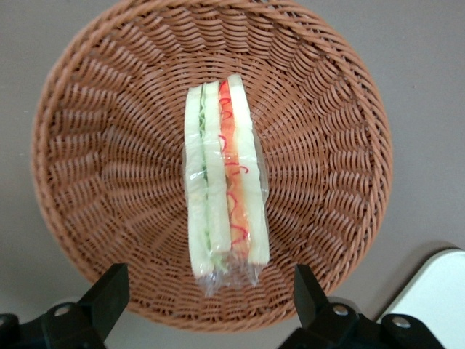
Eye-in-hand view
Report the depth value at the basket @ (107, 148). Roughly is fine. Say it as you would aloud. Two hundred sixty-seven millimetres.
Please give the horizontal and the vertical move that line up the jaws with the basket. Roughly is fine. Say it as you would aloud. Left one hundred eight millimetres, then up sixty-two millimetres.
